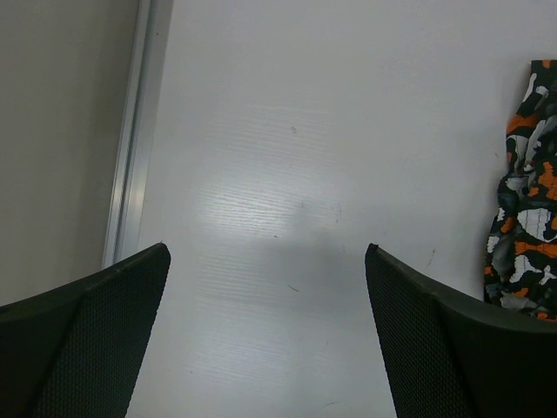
### In this picture, how far from the camera is the shorts @ <527, 201>?
I'd say 12.3 inches.

### Is the shorts @ <527, 201> found on the right side of the jaws from the camera's view?
yes

